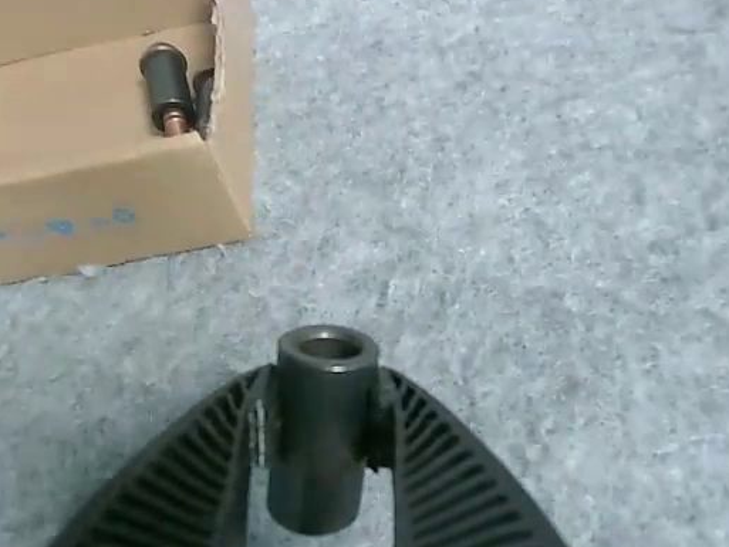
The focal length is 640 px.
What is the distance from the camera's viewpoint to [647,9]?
27.4 centimetres

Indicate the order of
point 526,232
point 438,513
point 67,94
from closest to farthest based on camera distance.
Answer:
point 438,513
point 526,232
point 67,94

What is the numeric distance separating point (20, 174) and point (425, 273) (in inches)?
5.29

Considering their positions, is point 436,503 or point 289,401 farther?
point 289,401

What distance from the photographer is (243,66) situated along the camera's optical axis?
0.876 feet

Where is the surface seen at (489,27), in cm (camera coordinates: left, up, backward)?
(-5.5, 10.9, -28.4)

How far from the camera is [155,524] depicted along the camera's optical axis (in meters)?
0.082

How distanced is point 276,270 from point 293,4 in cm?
16.3

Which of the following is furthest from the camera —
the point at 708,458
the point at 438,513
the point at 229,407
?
the point at 708,458

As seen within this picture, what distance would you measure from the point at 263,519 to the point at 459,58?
20.0 centimetres

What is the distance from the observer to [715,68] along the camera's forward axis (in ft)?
0.815

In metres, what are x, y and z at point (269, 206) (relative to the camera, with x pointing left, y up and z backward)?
(0.037, 0.026, -0.245)

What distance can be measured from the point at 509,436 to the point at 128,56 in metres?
0.257

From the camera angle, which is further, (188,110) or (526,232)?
(188,110)

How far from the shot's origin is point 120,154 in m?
0.200

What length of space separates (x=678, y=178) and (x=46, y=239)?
220mm

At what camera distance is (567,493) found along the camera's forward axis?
17.0 cm

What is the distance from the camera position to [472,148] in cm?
24.5

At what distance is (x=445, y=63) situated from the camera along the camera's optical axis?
0.275 m

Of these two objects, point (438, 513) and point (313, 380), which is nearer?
point (438, 513)

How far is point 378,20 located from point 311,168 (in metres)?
0.095

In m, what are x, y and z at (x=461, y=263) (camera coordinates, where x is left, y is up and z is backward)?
(-0.033, 0.003, -0.216)

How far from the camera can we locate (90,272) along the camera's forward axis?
9.37 inches
